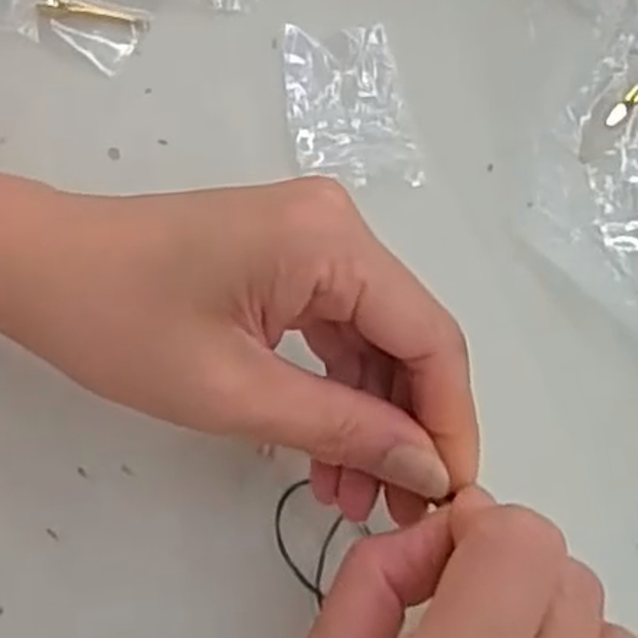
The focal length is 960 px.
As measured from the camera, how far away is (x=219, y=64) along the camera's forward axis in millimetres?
365

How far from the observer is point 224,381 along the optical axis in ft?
0.782

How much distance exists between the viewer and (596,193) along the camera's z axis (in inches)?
13.96

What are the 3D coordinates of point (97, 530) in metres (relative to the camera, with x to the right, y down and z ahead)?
(-0.068, 0.063, 0.309)

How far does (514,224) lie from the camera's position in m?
0.349

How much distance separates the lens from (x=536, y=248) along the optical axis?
34.7cm

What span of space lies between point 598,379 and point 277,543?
120 millimetres

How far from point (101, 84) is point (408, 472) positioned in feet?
0.651

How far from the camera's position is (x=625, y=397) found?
1.087ft

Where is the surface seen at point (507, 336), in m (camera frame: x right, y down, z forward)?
(0.065, 0.005, 0.336)

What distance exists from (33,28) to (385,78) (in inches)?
5.53

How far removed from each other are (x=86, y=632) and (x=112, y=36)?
0.212 m

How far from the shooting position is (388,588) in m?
0.241

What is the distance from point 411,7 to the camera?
1.235 ft

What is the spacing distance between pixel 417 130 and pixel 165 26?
0.358 feet

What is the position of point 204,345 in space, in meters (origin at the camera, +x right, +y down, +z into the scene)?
(-0.028, 0.005, 0.236)

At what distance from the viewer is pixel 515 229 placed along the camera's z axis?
349mm
